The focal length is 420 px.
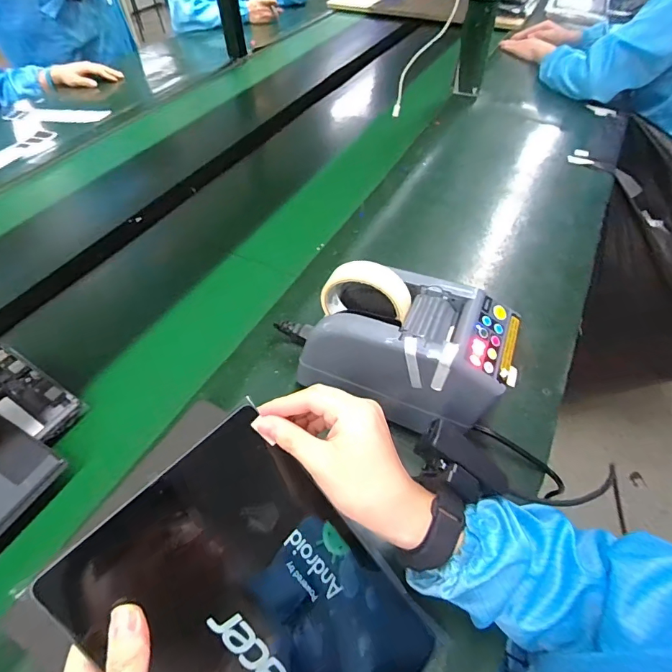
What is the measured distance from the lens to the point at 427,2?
1.531 metres

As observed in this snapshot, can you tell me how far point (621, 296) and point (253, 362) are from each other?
0.881m

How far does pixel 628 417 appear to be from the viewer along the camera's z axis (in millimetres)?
1226

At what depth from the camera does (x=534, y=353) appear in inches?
21.80

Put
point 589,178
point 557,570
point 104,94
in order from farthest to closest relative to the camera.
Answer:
point 104,94, point 589,178, point 557,570

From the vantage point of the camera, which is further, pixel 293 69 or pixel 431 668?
pixel 293 69

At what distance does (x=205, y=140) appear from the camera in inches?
52.23

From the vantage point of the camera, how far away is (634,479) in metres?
1.164

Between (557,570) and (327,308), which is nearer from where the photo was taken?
(557,570)

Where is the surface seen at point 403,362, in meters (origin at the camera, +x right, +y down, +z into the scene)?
(0.064, 0.026, 0.401)

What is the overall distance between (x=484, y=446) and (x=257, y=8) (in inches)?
67.07

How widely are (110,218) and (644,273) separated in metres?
1.385

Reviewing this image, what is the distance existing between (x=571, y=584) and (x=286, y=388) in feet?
1.091

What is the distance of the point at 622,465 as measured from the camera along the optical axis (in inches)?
46.64

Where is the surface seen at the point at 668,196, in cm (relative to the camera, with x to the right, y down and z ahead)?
(81.4, -34.3, 103.9)

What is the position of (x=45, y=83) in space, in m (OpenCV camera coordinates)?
(-0.816, -0.710, 1.190)

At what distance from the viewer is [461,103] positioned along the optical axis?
105.7cm

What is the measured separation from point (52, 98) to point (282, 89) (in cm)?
90.4

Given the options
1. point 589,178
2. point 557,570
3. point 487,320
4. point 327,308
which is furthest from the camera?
point 589,178

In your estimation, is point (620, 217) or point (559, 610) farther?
point (620, 217)

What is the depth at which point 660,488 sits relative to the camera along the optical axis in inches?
44.63

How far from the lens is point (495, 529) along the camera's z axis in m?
0.314

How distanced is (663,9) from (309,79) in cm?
122.8
